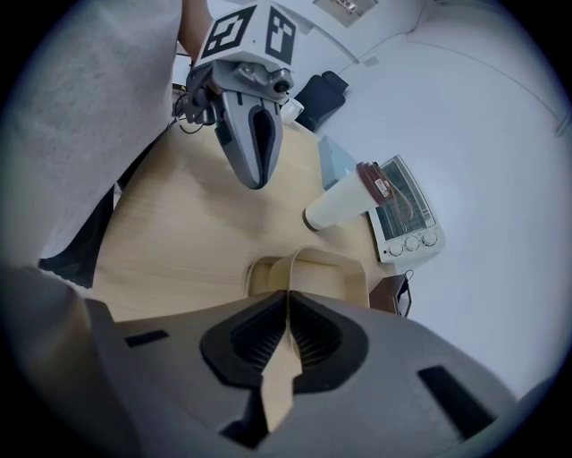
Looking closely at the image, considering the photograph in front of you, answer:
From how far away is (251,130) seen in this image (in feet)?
0.39

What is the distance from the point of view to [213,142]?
26.1 cm

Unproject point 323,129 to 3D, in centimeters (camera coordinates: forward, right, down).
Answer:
(144.5, 45.7, -119.8)

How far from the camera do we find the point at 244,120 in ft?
0.35

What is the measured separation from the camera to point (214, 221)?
20.9cm

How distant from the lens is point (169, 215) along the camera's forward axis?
0.17 metres

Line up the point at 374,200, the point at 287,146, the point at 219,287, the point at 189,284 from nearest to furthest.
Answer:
the point at 189,284 < the point at 219,287 < the point at 374,200 < the point at 287,146

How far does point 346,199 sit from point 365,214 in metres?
0.43

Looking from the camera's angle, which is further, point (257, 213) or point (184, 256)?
point (257, 213)

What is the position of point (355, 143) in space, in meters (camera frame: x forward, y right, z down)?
(0.998, 0.592, -0.712)

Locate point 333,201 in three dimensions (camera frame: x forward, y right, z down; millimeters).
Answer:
(252, 90, -46)

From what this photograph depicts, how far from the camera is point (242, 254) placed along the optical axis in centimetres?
21.6

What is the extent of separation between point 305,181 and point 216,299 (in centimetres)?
36.6

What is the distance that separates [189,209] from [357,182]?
0.924ft

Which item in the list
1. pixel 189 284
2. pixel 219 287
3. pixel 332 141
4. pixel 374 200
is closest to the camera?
pixel 189 284

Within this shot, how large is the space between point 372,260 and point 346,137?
3.944 feet

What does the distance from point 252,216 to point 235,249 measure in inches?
2.86

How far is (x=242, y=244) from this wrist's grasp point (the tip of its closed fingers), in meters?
0.14

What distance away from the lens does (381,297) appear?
32.3 centimetres

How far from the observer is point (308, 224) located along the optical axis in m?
0.32

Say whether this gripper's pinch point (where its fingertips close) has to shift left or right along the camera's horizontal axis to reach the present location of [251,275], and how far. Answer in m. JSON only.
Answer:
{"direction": "left", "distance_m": 0.050}

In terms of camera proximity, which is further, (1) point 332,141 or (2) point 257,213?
(1) point 332,141

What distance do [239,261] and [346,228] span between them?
1.165 ft

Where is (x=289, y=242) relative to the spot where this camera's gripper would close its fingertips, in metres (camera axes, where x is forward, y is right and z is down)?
(0.172, 0.011, -0.016)

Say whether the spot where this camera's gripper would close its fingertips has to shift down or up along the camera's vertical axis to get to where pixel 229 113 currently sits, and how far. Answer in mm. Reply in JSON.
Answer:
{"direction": "up", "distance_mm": 153}

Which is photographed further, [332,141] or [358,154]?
[358,154]

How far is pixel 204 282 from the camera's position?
16.9 centimetres
